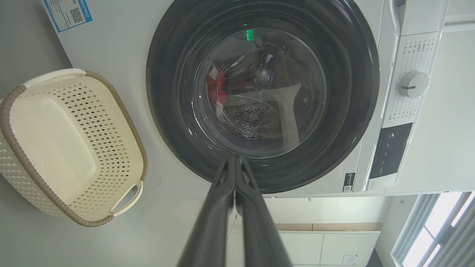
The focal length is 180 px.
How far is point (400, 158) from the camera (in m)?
0.41
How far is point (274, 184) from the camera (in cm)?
45.4
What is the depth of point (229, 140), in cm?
48.2
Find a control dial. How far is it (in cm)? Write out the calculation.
Pixel: (414, 84)
Endpoints: (400, 81), (428, 87)
Size in the image = √((428 - 400)² + (87 - 81)²) = 29 px
Real size ≈ 4.9 cm
Depth = focal length · real size / size in the image = 180 · 4.9 / 29 = 30.4 cm
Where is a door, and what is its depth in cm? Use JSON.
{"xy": [259, 93], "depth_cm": 43.8}
